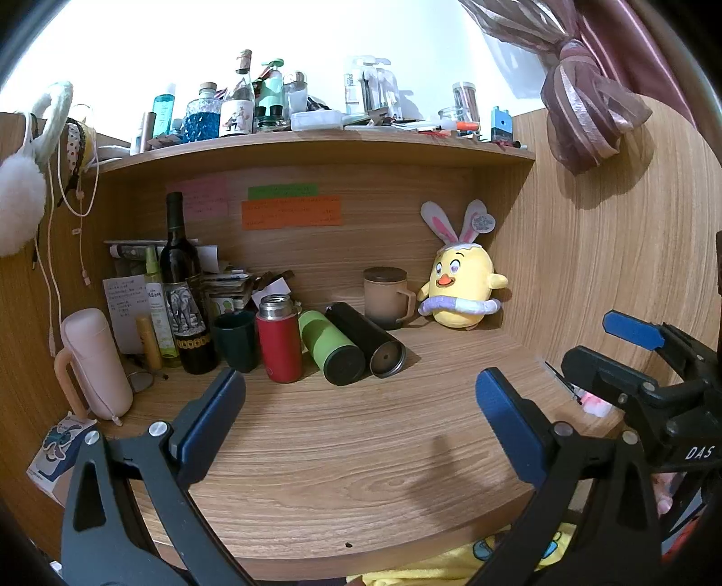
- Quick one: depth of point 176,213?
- About 33.6 centimetres.
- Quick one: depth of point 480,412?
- About 31.8 centimetres.
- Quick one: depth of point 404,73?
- About 50.4 centimetres.
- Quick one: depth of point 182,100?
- About 41.2 centimetres.
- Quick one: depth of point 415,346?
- About 50.1 centimetres.
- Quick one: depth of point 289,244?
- About 56.1 centimetres.
